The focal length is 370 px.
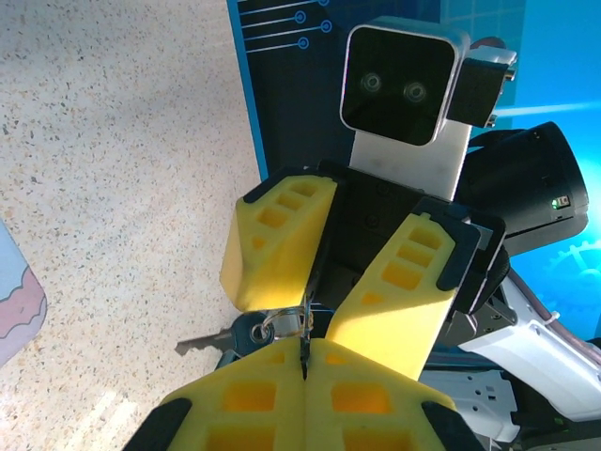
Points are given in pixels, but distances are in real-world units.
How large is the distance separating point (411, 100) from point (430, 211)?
0.045 meters

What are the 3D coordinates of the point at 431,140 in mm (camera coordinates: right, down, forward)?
(54, -35, 149)

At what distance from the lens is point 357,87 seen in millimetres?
153

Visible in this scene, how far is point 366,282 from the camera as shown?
0.106 meters

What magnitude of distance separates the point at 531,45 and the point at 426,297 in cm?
58.0

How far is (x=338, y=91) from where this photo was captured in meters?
0.605

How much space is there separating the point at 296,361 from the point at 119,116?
0.298m

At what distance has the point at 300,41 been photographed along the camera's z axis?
22.93 inches

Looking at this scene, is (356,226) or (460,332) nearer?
(356,226)

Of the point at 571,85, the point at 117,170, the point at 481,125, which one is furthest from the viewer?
the point at 571,85

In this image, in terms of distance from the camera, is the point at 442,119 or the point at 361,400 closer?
the point at 361,400

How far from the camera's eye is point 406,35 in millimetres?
133

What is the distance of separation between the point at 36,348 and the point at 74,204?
9.7cm

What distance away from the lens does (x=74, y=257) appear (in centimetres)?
25.6

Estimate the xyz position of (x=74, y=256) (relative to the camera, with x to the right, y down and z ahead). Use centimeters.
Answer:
(-16.0, 2.2, 25.6)

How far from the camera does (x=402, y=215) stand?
0.160 meters

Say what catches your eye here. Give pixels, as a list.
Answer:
- key [202, 344]

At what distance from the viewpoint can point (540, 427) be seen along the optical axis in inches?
14.30
